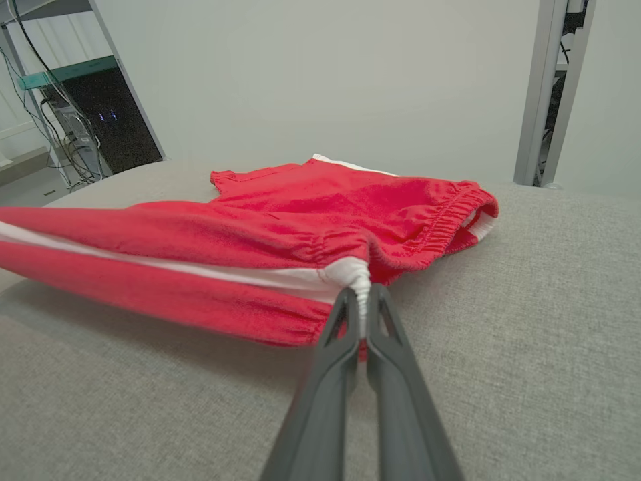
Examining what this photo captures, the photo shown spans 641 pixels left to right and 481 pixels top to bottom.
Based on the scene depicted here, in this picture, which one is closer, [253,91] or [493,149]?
[493,149]

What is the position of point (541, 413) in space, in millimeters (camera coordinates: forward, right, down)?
(123, 93, 73)

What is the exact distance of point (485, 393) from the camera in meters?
0.136

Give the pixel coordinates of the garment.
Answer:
(306, 228)

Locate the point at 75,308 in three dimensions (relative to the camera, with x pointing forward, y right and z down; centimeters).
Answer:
(25.6, -17.9, 5.1)

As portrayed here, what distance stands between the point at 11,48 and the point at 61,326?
5.375 feet

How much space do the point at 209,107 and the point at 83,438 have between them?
2.774ft

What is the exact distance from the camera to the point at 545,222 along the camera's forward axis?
0.784 ft

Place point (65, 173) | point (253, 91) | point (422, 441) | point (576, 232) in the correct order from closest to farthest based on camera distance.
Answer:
1. point (422, 441)
2. point (576, 232)
3. point (253, 91)
4. point (65, 173)

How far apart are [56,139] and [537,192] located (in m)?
1.901

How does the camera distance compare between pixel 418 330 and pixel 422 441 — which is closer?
pixel 422 441

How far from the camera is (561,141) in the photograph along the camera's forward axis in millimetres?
508

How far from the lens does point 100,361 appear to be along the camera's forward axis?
20.6 centimetres

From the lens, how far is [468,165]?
60.3 centimetres

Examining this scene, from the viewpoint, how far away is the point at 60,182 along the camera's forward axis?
1779mm

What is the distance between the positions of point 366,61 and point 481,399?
24.28 inches

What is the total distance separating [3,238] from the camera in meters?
0.225

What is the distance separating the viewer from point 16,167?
1884mm
